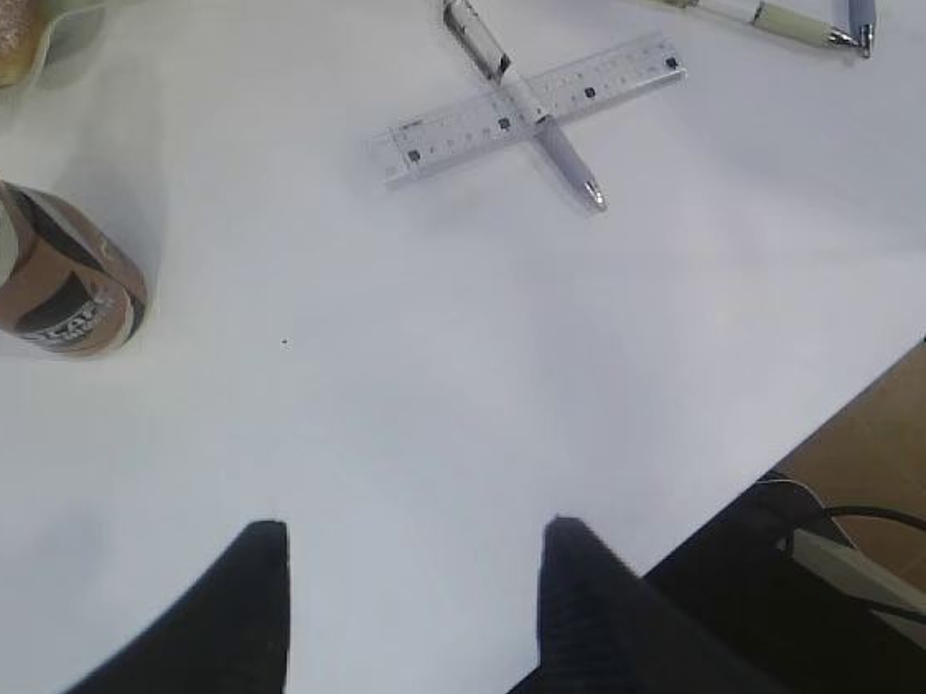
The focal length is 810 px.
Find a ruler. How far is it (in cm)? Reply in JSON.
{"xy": [429, 144], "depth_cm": 41.5}
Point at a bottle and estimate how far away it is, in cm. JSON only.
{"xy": [30, 266], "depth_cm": 29.3}
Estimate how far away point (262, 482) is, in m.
0.384
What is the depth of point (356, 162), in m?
0.413
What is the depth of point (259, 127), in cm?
41.6
